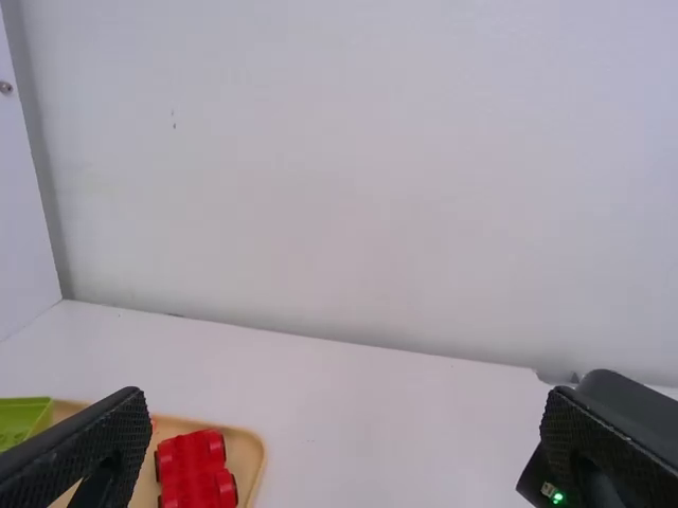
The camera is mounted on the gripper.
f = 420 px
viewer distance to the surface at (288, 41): 0.49 metres
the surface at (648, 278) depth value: 0.55 metres
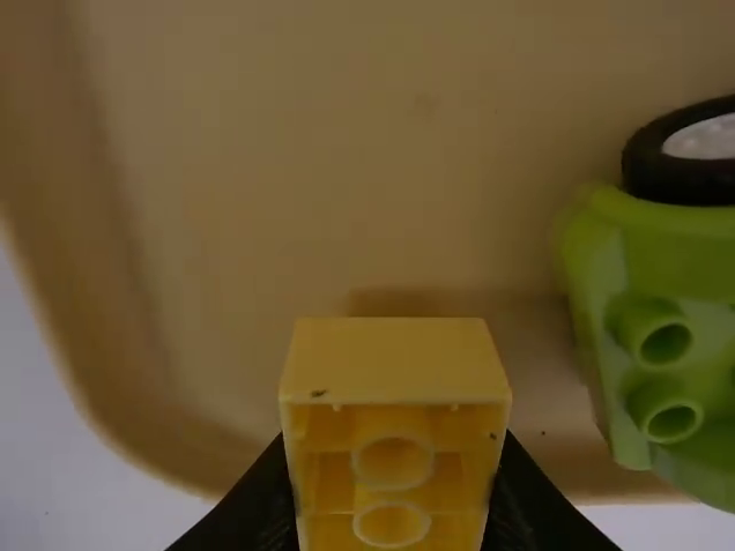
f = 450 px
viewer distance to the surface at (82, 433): 0.10 metres
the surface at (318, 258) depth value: 0.08 metres
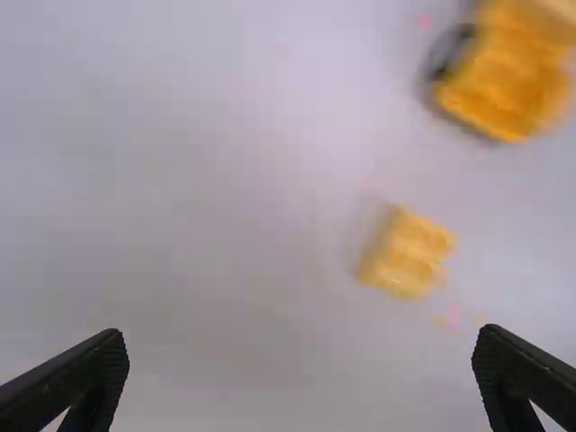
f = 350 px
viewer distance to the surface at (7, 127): 0.16 metres
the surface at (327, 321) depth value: 0.21 metres
